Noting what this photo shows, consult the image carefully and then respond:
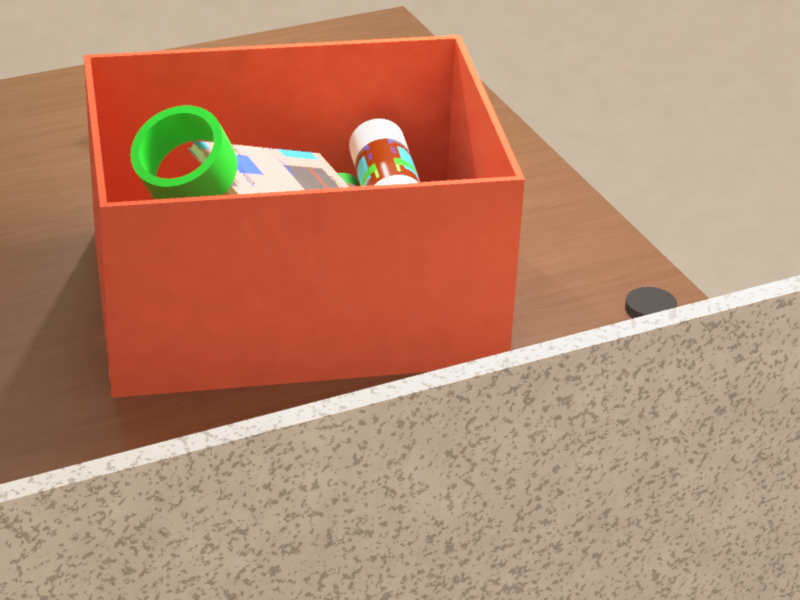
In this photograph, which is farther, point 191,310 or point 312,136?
point 312,136

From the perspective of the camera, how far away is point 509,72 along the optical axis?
176.27 inches

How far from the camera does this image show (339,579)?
1694mm

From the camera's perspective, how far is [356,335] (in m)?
1.94

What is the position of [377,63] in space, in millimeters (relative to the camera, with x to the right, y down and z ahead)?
(-24, -253, 2107)

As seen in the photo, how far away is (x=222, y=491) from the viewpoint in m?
1.58

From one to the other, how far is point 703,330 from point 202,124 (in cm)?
53.9

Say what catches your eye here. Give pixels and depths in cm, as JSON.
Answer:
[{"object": "cap", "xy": [648, 301], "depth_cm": 207.8}]

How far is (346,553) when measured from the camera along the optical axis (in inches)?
66.15

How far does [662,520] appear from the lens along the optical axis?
1846 mm

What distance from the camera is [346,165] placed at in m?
2.17

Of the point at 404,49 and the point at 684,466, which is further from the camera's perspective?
the point at 404,49

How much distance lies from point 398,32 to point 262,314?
79.1 cm

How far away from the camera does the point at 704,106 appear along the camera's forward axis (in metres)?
4.38

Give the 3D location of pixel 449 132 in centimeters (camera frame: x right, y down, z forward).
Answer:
(5.5, -18.5, 217.2)

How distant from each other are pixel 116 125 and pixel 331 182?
0.24 metres

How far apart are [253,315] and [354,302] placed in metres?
0.10

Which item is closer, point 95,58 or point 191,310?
point 191,310
